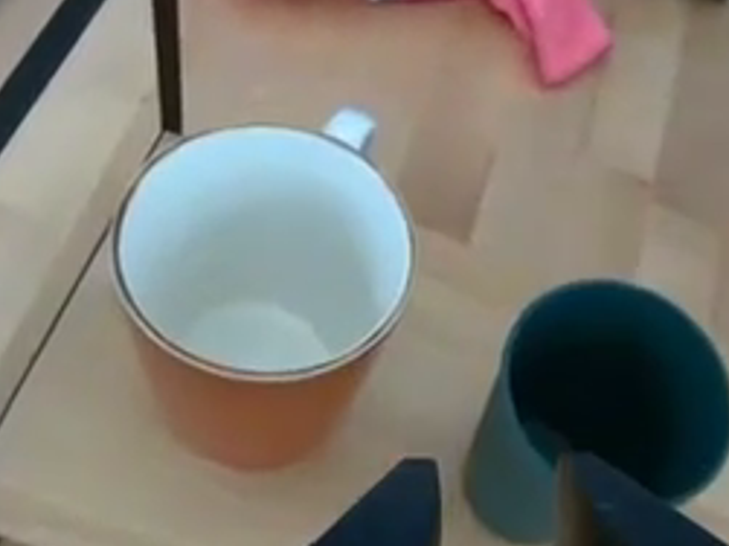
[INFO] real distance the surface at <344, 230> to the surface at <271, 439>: 8.3 cm
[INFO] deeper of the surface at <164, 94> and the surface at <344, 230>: the surface at <164, 94>
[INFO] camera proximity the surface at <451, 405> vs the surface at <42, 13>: the surface at <451, 405>
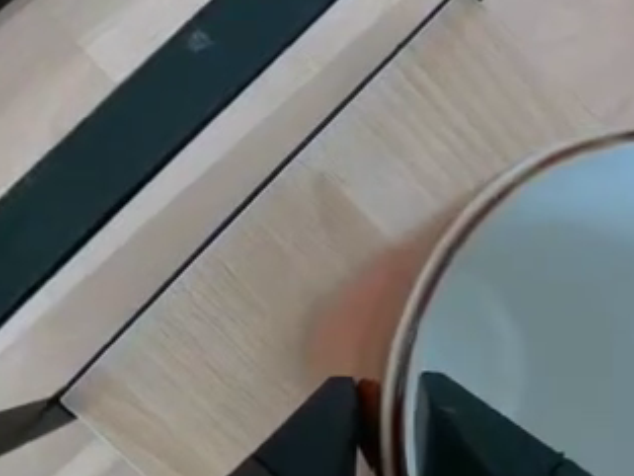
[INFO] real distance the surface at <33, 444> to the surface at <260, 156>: 14.1 cm
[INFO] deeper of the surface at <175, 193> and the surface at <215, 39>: the surface at <175, 193>
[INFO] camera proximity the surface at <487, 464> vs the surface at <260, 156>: the surface at <487, 464>
